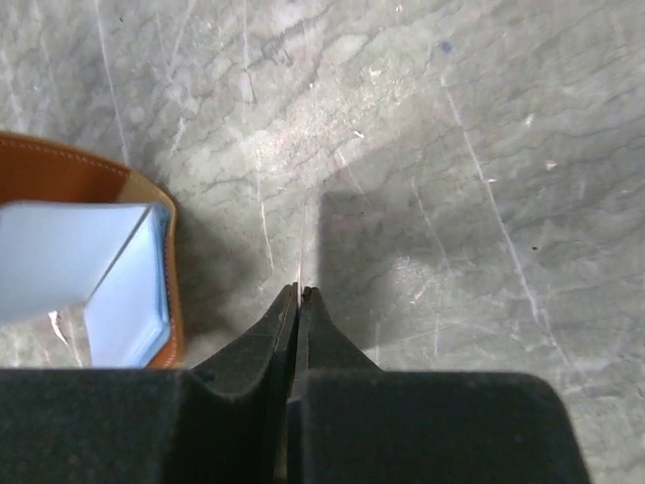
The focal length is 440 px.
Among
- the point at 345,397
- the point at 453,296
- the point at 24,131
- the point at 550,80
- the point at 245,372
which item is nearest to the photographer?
the point at 345,397

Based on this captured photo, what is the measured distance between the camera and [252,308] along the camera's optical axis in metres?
0.21

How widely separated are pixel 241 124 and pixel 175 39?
0.141 ft

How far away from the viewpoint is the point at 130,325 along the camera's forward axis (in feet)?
0.63

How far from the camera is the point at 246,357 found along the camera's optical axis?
8.5 centimetres

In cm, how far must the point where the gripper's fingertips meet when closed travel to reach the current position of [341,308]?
4.2

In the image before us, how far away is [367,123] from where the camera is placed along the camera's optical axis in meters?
0.15

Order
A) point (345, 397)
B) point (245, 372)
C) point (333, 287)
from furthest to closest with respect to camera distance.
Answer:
point (333, 287), point (245, 372), point (345, 397)

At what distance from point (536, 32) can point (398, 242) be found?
0.08 metres

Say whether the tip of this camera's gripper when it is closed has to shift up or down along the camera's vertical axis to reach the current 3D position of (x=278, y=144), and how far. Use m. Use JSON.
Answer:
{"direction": "up", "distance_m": 0.056}

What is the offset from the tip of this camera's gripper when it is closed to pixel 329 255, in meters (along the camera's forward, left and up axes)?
(0.031, -0.010, 0.012)

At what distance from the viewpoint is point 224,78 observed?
171 mm

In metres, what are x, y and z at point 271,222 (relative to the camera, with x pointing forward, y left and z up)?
(0.186, 0.022, 0.008)

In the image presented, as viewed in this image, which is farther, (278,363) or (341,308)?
(341,308)

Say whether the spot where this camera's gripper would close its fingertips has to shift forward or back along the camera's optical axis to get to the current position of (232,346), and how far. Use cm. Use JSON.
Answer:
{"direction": "back", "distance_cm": 5.7}

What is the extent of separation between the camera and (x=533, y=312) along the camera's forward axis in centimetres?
15.3

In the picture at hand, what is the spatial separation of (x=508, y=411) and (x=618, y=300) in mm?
137

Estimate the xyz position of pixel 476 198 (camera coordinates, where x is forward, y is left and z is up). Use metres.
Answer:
(0.148, -0.052, 0.015)

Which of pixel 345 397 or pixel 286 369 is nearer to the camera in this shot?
pixel 345 397

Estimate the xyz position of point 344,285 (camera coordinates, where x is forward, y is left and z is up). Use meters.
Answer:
(0.182, -0.009, -0.018)

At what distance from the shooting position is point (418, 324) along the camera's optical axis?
0.571 feet

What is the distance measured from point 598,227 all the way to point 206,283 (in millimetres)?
166

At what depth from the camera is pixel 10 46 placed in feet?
0.70

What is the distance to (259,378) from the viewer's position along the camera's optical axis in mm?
70

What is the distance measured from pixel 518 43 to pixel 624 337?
0.328 ft

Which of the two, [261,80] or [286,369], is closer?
[286,369]

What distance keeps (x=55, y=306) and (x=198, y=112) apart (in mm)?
115
